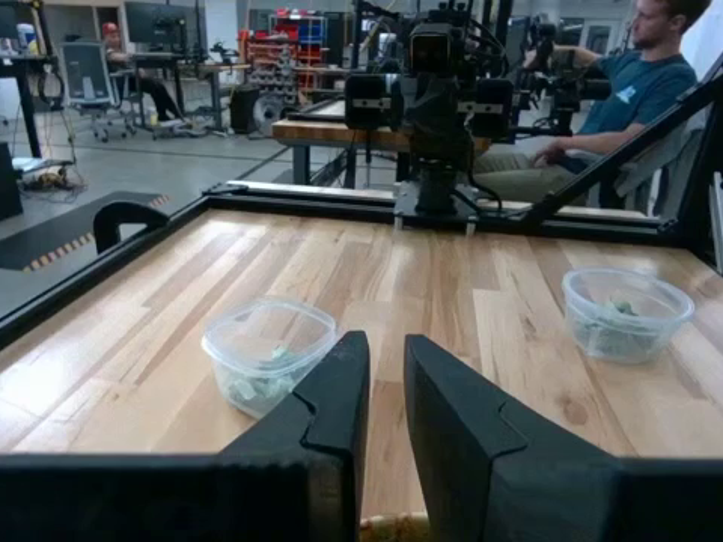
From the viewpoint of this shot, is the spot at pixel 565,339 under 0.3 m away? Nope
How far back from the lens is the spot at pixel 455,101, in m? 0.550 m
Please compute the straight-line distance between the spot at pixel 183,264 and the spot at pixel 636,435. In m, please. 0.501 m
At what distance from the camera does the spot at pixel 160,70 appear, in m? 4.859 m
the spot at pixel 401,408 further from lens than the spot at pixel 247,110 Nope
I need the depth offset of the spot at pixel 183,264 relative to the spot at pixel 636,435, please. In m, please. 0.243 m
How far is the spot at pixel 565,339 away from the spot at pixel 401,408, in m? 0.198 m
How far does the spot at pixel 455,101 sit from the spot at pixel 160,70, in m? 5.152 m
